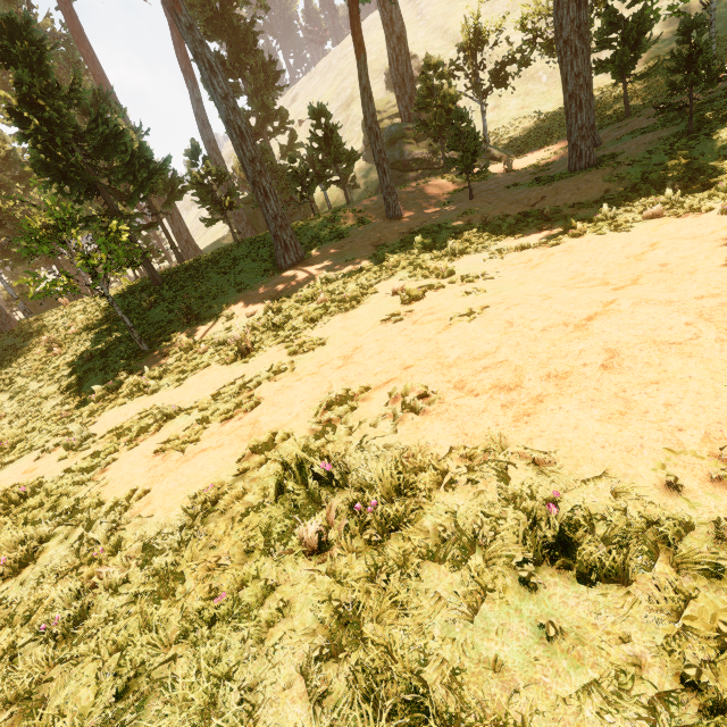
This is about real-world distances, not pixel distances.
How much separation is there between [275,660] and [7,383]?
1892 centimetres

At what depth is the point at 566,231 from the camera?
35.3 feet

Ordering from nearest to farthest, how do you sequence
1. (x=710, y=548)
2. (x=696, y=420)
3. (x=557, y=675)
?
(x=557, y=675) < (x=710, y=548) < (x=696, y=420)

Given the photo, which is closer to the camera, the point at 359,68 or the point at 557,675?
the point at 557,675

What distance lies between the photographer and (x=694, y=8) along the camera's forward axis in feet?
88.7

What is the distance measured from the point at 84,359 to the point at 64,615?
47.6 feet

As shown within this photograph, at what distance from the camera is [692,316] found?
441cm

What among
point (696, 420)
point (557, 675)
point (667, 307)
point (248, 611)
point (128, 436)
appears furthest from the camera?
point (128, 436)

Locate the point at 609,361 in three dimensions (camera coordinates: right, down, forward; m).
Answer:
(2.71, -0.02, 4.01)

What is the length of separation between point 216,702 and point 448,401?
10.6ft

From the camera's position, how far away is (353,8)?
46.3 ft

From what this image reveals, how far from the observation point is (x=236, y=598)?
2760 mm

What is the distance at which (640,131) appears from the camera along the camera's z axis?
1692 centimetres

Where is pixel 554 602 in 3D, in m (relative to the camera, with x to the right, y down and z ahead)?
(1.09, 1.36, 2.06)

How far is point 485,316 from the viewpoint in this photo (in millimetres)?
6242

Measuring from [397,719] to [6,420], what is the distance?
1682 centimetres

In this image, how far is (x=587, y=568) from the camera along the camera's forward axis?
203cm

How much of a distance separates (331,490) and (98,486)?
450 centimetres

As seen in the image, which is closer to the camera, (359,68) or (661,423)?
(661,423)

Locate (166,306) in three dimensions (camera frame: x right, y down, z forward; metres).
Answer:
(-8.74, -2.54, 16.12)

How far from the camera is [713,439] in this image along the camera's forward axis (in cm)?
281

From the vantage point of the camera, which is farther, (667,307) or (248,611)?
(667,307)

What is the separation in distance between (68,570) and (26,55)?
20258 mm
